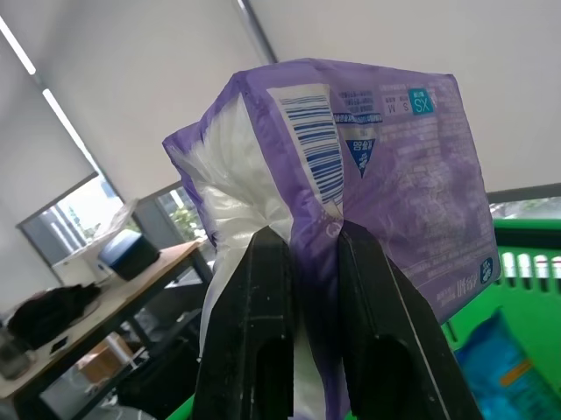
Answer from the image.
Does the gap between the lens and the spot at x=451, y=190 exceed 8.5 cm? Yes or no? yes
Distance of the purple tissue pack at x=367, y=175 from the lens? 10.6 cm
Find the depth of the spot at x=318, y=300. 8.0 cm
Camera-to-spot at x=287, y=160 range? 8.3 cm
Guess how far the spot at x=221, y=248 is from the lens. 12.8 cm
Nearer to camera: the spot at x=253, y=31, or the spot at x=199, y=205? the spot at x=199, y=205
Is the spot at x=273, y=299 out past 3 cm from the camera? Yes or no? yes
